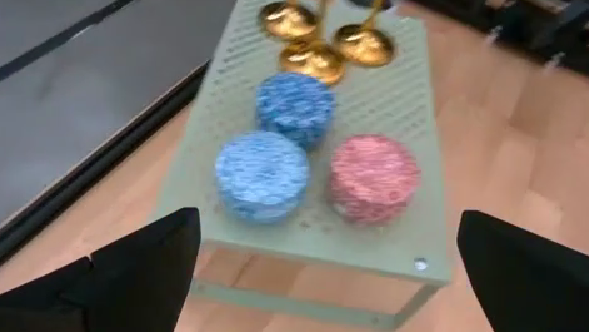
In the real scene, the surface at (81, 214) and the surface at (450, 80) are separated by 56 centimetres, point to point.
The photo places the surface at (280, 154) at a depth of 28 centimetres.
Taking depth into account, the surface at (31, 5) and the surface at (437, 268) are 237 centimetres apart.
The surface at (29, 187) and the surface at (423, 254) are 152 centimetres apart.
The surface at (31, 5) has a depth from the camera of 198 centimetres.
The surface at (81, 214) sits 43 centimetres from the camera.
For the surface at (423, 254) versus the surface at (29, 187), the deeper object is the surface at (29, 187).
The photo places the surface at (450, 80) at a depth of 65 centimetres.
